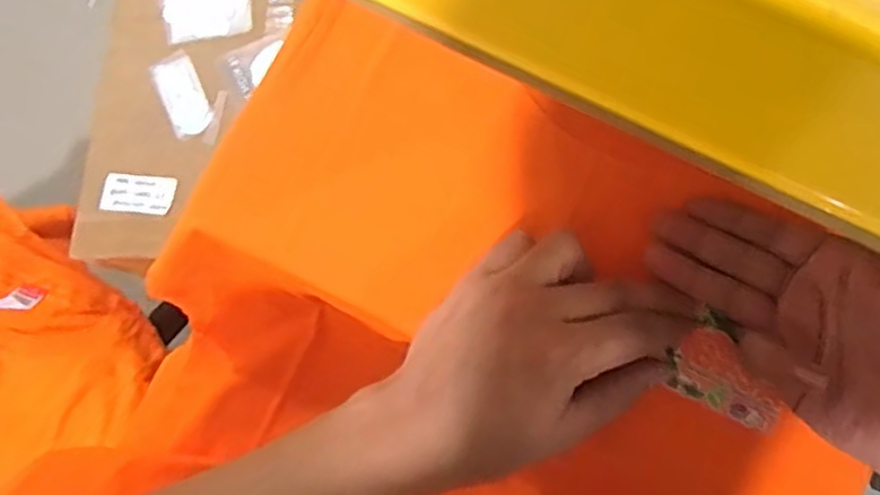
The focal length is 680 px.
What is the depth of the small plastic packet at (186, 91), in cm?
63.8
